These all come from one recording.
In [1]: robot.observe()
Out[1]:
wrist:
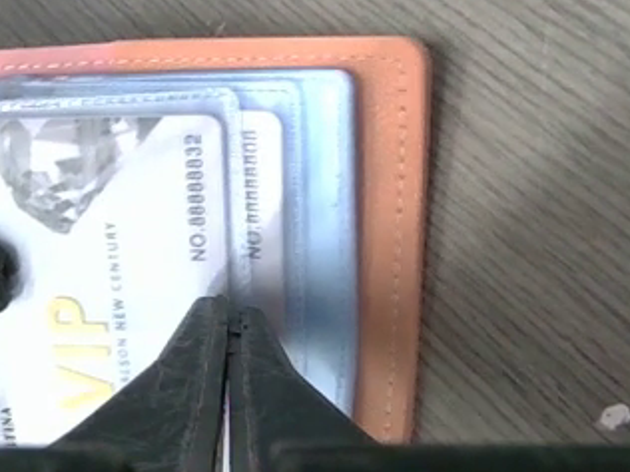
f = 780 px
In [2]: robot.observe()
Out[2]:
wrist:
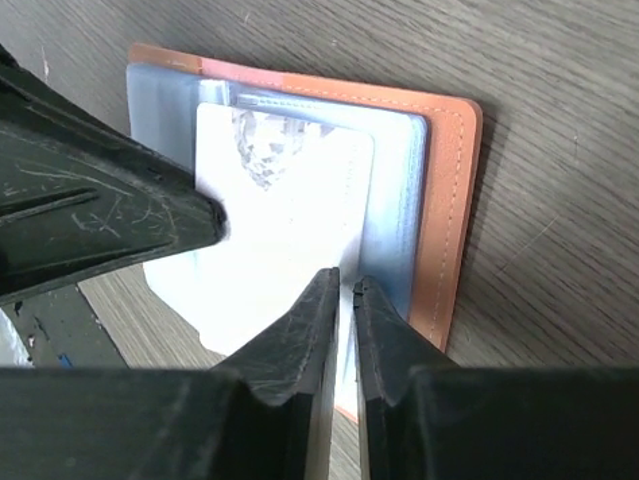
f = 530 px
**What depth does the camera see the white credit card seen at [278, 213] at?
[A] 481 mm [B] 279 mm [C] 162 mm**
C

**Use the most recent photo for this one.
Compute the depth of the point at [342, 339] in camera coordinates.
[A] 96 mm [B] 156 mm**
B

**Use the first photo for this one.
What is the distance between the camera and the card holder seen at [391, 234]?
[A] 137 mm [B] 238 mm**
A

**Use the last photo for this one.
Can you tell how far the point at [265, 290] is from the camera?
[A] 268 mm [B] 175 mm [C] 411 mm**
B

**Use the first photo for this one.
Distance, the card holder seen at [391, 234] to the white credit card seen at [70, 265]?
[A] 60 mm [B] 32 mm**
A

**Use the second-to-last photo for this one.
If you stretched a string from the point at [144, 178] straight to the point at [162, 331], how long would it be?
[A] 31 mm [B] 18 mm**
A

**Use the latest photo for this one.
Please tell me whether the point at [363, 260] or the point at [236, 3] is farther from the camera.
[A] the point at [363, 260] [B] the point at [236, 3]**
B

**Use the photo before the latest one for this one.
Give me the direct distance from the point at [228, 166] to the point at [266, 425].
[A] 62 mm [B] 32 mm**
A

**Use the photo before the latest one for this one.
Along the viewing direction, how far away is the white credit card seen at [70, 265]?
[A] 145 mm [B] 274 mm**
A

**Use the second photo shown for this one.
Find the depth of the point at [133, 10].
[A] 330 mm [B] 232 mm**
B

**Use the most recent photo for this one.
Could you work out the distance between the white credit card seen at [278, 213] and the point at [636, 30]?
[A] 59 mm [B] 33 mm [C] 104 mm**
C

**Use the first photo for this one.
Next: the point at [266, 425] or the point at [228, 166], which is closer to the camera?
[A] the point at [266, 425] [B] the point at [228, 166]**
A

